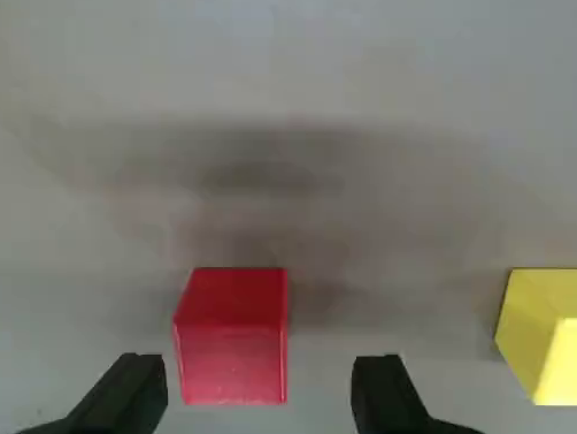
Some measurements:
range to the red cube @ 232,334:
7.2 inches
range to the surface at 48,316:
9.6 inches
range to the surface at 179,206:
8.7 inches
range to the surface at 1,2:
7.4 inches
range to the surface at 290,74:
7.8 inches
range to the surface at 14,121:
8.1 inches
